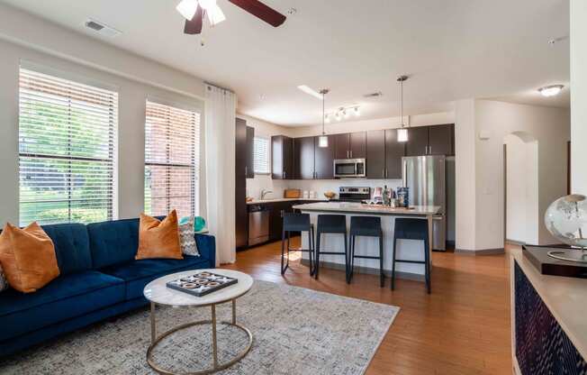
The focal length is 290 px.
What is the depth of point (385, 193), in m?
4.23
